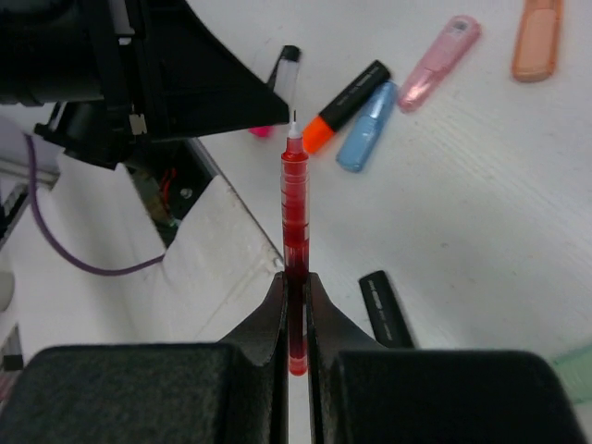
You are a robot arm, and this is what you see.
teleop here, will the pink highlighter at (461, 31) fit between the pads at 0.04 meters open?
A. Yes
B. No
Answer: A. Yes
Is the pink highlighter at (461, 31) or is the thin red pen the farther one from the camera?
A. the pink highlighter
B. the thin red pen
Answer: A. the pink highlighter
